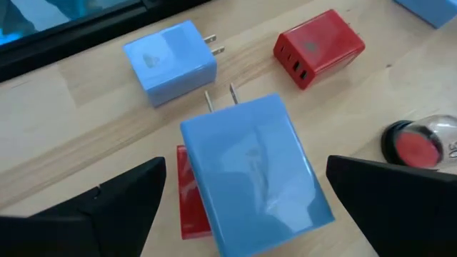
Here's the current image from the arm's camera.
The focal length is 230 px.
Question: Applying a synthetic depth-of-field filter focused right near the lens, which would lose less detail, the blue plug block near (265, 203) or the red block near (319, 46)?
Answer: The blue plug block

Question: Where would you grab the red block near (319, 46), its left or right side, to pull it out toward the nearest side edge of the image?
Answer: Right

